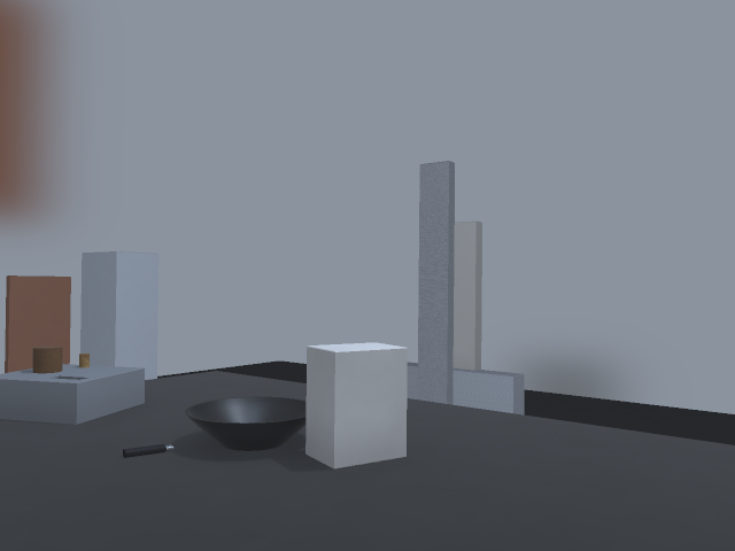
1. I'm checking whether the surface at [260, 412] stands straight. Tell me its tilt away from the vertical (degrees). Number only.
46
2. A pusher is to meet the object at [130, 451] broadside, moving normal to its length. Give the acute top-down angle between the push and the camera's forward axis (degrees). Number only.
34
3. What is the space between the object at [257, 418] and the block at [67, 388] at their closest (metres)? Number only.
0.14
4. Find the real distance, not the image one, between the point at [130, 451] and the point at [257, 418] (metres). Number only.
0.13
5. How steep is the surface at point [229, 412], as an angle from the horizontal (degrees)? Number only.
45
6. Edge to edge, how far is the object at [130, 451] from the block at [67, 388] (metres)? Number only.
0.15
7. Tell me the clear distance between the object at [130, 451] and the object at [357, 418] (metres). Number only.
0.12
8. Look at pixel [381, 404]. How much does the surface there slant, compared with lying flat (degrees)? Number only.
90
